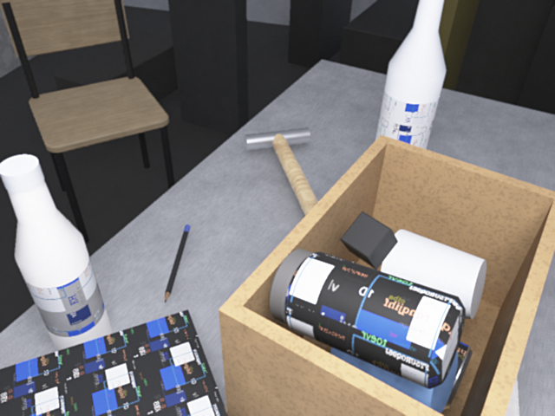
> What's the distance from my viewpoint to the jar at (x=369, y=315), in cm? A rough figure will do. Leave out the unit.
35
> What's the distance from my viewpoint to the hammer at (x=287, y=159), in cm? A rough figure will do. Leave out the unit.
78
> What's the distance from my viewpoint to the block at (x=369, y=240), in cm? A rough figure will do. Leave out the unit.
45
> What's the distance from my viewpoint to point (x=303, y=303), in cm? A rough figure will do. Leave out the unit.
37
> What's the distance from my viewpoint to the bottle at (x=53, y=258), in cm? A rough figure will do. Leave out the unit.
44
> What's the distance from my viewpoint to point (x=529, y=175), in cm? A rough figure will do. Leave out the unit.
80
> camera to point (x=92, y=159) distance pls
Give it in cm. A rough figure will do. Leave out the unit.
242
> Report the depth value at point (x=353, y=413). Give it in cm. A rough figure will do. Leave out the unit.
34
